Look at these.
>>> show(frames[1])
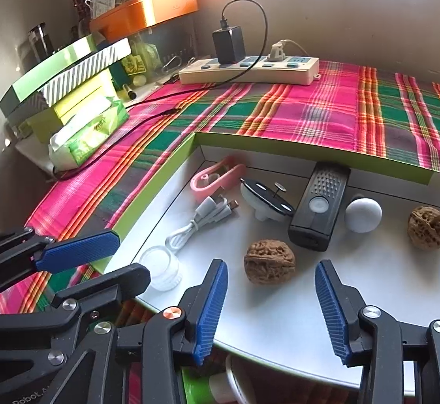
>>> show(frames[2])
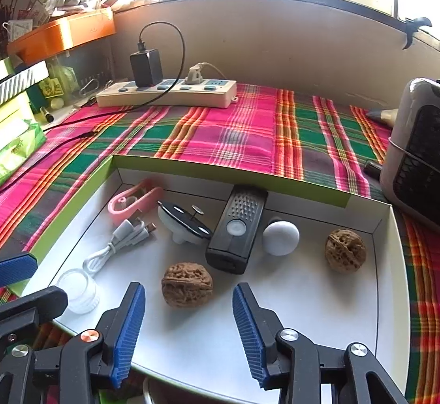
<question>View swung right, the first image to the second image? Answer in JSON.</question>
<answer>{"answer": "yes"}</answer>
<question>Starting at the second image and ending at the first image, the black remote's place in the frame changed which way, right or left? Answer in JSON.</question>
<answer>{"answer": "right"}</answer>
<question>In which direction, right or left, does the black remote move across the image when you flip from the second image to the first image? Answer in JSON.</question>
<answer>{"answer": "right"}</answer>
